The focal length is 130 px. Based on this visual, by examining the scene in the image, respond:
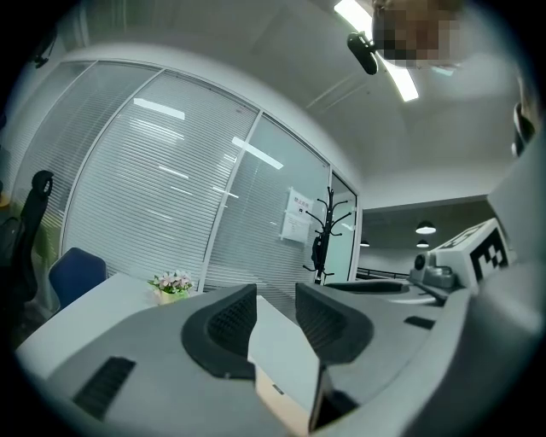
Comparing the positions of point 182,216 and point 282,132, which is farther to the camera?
point 282,132

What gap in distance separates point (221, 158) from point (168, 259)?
76.9 cm

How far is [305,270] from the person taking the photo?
1.207 meters

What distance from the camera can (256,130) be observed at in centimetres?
103.3

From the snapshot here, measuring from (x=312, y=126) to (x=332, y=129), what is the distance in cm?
54.9

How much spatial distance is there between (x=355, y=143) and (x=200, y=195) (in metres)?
2.954

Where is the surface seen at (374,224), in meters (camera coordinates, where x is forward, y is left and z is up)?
(4.221, -3.813, -0.208)

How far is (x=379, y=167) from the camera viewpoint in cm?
192.8

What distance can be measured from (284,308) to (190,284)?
0.898 meters

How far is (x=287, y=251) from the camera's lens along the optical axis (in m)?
1.105

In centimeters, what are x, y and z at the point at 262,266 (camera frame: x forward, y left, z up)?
(97.0, 9.7, -37.8)

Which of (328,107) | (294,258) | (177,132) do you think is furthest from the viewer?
(328,107)

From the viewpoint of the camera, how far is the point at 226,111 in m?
0.889

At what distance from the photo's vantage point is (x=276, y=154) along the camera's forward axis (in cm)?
113.2

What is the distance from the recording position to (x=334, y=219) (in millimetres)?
1616

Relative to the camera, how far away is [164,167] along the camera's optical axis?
0.642 meters

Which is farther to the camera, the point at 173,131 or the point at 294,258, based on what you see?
the point at 294,258
